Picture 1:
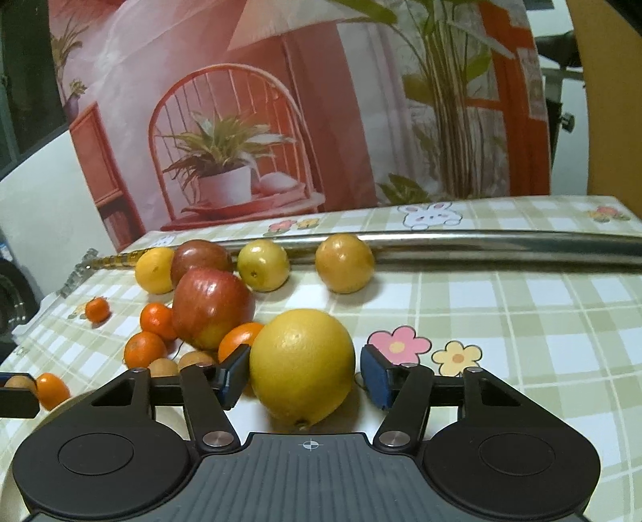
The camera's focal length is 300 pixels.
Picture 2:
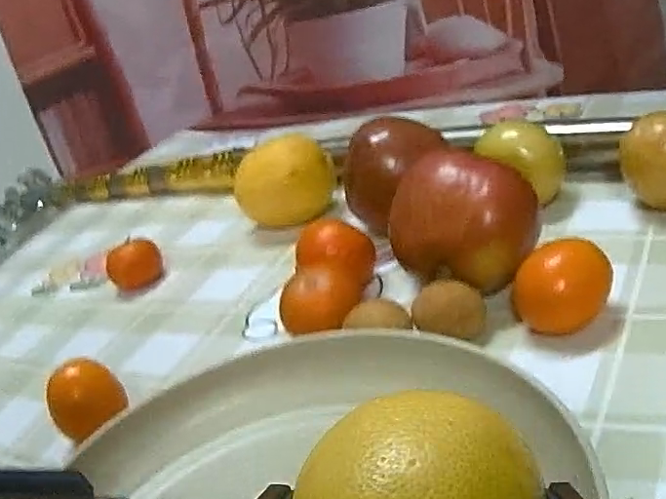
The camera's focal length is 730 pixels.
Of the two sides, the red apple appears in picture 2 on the right.
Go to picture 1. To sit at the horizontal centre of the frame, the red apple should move right.
